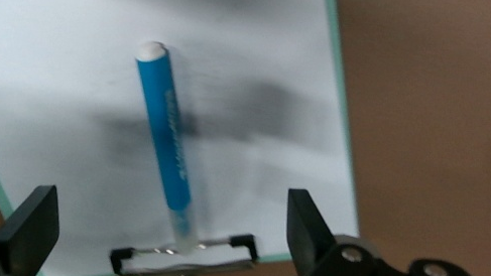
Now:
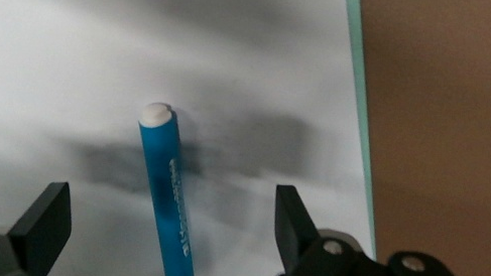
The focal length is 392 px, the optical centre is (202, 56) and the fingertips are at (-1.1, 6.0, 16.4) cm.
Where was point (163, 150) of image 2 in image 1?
[158, 82]
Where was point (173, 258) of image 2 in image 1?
[172, 182]
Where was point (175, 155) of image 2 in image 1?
[170, 87]
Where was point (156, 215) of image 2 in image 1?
[156, 148]
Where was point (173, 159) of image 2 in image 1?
[168, 91]
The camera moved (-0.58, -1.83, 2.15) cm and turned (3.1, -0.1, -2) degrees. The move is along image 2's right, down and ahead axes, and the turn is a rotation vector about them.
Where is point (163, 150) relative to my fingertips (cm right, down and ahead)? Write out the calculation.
In image 1: (158, 82)
Lens distortion: small
Corrected for the turn = (158, 82) rotated by (-3.1, 0.1, 2) degrees = (157, 102)
Shift in y = 102 - 150 = -48 px
Pixels from centre = 102 - 56 = 46 px
Depth = (focal length · move down - pixels from centre · move ahead) / shift = (392 · (-1.83) - 46 · 2.15) / (-48) = (-717.36 - 98.9) / (-48) = -816.26 / (-48) = 17.0 cm
Right of the camera = (x - centre x) · depth / focal length = (163 - 202) · 17.0 / 392 = -1.7 cm
Down from the camera = (y - centre y) · depth / focal length = (150 - 56) · 17.0 / 392 = 4.1 cm
Offset = (right, down, depth) - fingertips = (-1.7, 4.1, 17.0) - (-1.1, 6.0, 16.4) = (-0.6, -1.9, 0.6) cm
Would closing now pinch that exact spot? maybe
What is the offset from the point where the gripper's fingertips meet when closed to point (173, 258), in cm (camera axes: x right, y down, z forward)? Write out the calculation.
In image 1: (172, 182)
Lens distortion: small
Corrected for the turn = (172, 182) rotated by (-3.1, 0.1, 2) degrees = (167, 205)
Shift in y = 205 - 258 = -53 px
Pixels from centre = 205 - 56 = 149 px
Depth = (focal length · move down - pixels from centre · move ahead) / shift = (392 · (-1.83) - 149 · 2.15) / (-53) = (-717.36 - 320.35) / (-53) = -1037.71 / (-53) = 19.6 cm
Right of the camera = (x - centre x) · depth / focal length = (173 - 202) · 19.6 / 392 = -1.5 cm
Down from the camera = (y - centre y) · depth / focal length = (258 - 56) · 19.6 / 392 = 10.1 cm
Offset = (right, down, depth) - fingertips = (-1.5, 10.1, 19.6) - (-1.1, 6.0, 16.4) = (-0.4, 4.1, 3.2) cm
Would closing now pinch that exact spot? no
